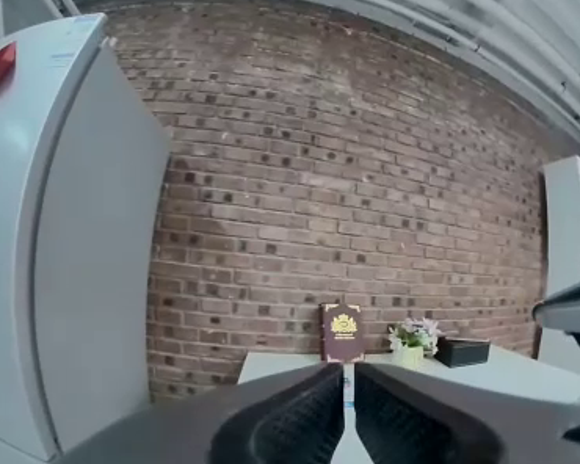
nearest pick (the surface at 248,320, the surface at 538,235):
the surface at 248,320
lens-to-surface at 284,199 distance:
94 centimetres
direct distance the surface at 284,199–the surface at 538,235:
163 centimetres
